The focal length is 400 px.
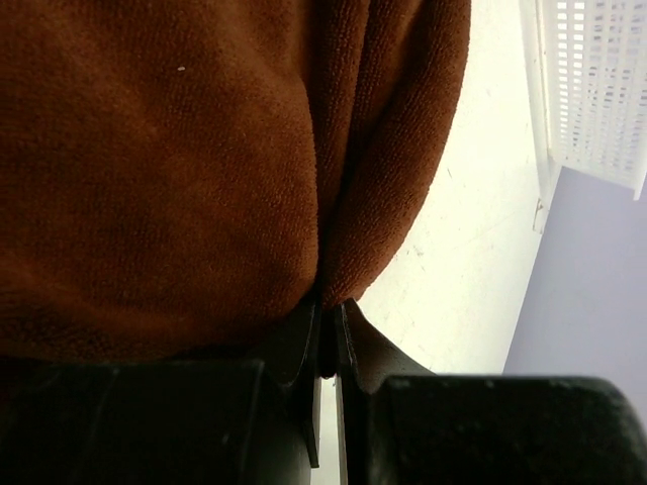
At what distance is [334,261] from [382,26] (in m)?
0.080

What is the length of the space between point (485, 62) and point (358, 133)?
0.628ft

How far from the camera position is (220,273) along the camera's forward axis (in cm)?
11.6

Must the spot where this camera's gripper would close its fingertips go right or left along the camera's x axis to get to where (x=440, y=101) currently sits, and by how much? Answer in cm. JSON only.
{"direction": "right", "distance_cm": 3.9}

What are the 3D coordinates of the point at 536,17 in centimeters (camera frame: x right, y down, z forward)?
(18.4, -20.8, 35.4)

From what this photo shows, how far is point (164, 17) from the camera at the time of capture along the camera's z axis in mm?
88

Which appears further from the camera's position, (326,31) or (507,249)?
(507,249)

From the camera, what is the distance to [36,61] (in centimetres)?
7.5

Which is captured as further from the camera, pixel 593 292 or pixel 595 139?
pixel 593 292

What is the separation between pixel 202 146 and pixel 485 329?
388mm

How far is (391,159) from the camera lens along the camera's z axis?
0.135 meters

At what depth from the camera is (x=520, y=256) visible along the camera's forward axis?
0.498 m

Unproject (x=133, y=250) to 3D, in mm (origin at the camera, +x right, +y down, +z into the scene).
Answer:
(-48, 0, 96)

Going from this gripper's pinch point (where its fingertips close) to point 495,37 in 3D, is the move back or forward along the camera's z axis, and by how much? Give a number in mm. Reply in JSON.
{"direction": "forward", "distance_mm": 136}

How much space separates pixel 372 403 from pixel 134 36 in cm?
9.1

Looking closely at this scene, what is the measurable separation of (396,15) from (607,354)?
601 millimetres

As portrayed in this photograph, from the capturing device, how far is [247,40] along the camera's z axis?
0.105 meters

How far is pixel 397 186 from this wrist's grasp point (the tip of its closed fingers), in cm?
4.8

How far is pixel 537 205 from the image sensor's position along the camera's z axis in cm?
52.6

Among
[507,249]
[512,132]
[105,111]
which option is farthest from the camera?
[507,249]

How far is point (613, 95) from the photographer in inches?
14.87

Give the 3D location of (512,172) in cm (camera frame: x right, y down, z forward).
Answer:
(17.8, -7.5, 38.9)

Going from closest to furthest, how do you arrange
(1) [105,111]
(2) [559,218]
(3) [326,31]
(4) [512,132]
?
(1) [105,111], (3) [326,31], (4) [512,132], (2) [559,218]

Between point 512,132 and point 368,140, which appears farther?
point 512,132

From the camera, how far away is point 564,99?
418 millimetres

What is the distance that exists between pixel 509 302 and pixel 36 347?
1.635ft

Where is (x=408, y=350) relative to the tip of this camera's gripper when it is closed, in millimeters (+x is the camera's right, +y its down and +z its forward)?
(51, 47, 107)
